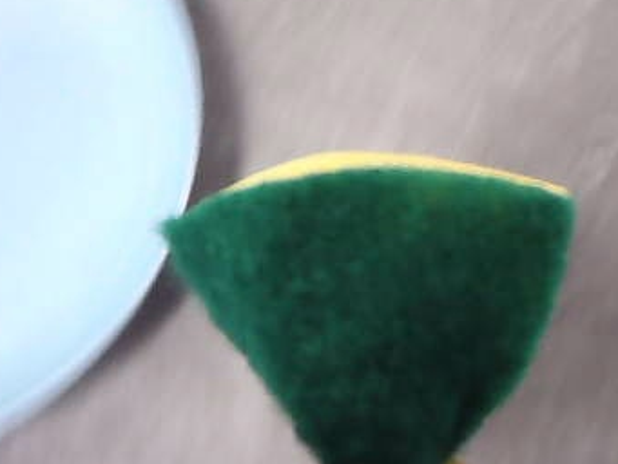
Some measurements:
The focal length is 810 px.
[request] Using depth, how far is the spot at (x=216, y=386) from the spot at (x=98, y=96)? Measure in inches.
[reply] 4.0
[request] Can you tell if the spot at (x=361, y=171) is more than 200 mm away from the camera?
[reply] no
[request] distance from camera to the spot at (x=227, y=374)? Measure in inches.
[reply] 10.1
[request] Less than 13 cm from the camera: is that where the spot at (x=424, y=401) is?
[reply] yes
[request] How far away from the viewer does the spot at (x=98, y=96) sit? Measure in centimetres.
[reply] 27.5
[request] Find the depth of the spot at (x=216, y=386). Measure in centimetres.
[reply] 25.5
